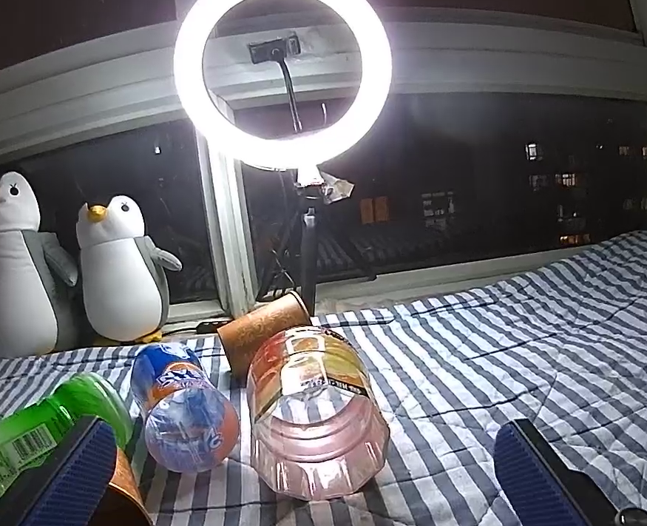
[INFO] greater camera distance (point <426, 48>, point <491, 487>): point <426, 48>
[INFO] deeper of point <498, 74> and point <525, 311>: point <498, 74>
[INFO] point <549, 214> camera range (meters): 0.761
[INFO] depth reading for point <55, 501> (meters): 0.072
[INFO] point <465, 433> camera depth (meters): 0.293
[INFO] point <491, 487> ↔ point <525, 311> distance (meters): 0.313
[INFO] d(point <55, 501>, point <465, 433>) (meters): 0.278
